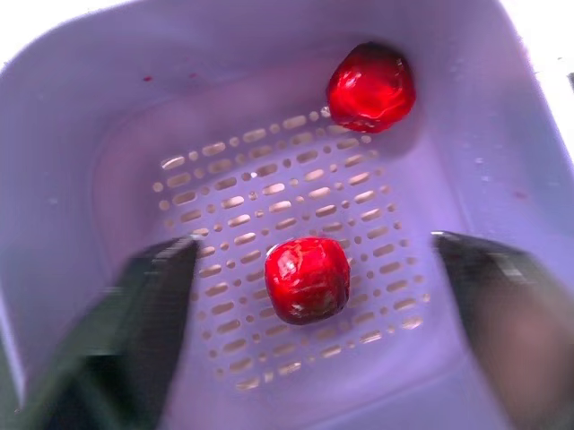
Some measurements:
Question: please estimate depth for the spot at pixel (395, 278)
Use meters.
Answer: Roughly 0.146 m.

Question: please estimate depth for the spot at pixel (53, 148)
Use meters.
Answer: Roughly 0.111 m.

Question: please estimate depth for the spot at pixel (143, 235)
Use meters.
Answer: Roughly 0.142 m.

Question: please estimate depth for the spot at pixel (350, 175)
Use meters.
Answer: Roughly 0.148 m.

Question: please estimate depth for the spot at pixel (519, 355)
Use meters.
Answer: Roughly 0.066 m.

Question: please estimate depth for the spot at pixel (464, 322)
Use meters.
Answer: Roughly 0.085 m.

